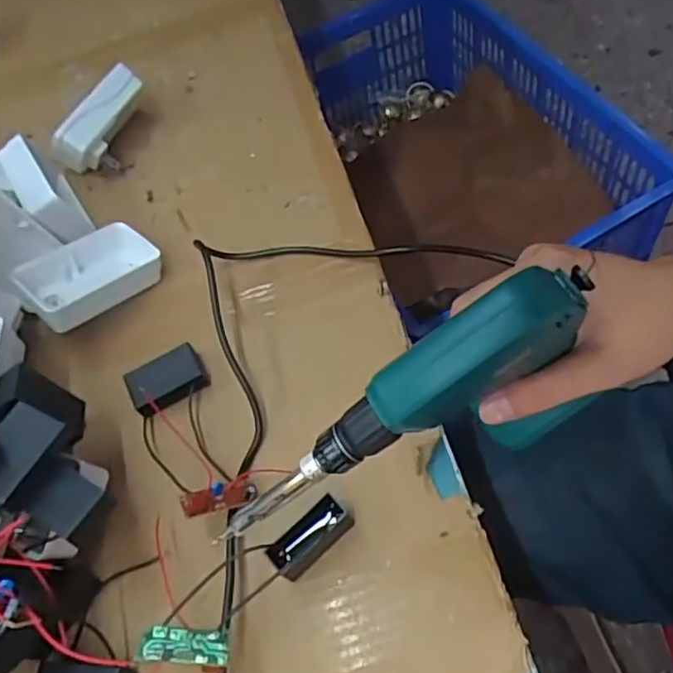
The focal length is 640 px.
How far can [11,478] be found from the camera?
1.076 feet

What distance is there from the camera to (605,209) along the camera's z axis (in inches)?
44.70

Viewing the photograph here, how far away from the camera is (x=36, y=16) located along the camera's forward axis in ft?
2.73

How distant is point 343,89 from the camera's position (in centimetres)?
124.5

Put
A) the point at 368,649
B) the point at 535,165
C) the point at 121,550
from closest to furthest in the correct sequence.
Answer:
the point at 368,649 < the point at 121,550 < the point at 535,165

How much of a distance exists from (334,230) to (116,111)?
20.7cm

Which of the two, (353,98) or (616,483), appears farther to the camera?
(353,98)

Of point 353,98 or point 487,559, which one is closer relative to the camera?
point 487,559

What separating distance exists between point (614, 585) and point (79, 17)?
87.7 cm

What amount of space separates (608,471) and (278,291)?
28.4 centimetres

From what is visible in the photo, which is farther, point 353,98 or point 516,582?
point 353,98

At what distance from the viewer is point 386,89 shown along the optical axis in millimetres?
1311

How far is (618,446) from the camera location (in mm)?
474

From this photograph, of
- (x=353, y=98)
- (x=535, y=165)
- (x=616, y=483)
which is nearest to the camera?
(x=616, y=483)

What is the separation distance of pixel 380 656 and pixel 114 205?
1.288 feet

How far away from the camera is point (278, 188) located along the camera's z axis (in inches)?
20.00

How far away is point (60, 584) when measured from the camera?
0.38 metres

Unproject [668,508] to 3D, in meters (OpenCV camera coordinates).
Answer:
(0.255, 0.132, 0.482)

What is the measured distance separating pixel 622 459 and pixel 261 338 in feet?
0.94

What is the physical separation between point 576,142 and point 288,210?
78.1 cm

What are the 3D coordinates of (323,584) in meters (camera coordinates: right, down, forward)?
(-0.007, 0.138, 0.362)

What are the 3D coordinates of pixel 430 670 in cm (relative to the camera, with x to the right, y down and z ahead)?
(4.9, 17.2, 33.5)

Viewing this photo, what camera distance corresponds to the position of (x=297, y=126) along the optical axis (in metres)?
0.53
